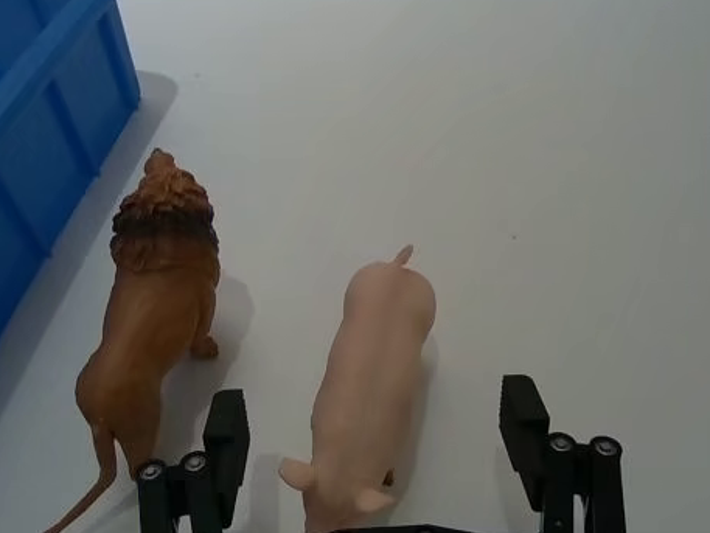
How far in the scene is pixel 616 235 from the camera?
27.1cm

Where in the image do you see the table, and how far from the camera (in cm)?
(637, 106), 32.2 cm

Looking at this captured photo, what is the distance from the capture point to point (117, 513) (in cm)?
19.6

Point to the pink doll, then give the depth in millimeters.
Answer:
(378, 339), 181 millimeters

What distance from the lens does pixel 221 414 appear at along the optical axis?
162 millimetres

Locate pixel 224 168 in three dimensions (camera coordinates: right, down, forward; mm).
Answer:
(-61, -46, 286)

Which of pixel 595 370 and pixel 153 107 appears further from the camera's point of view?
pixel 153 107

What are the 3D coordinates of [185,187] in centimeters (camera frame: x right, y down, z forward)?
(-5.2, -2.5, 18.8)

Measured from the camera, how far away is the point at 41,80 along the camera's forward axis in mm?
217

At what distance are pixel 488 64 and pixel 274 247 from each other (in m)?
0.17

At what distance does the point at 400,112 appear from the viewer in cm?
31.3

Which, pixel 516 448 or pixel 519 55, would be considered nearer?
pixel 516 448

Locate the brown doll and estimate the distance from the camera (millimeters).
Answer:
(156, 322), 180 millimeters

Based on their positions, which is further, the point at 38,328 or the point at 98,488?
the point at 38,328

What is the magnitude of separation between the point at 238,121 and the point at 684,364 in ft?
0.74

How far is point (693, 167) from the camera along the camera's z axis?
0.30m

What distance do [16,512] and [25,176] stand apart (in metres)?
0.12

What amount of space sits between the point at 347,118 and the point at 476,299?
119 millimetres

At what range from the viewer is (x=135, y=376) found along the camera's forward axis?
0.567 ft

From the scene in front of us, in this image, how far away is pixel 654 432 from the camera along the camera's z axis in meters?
0.22
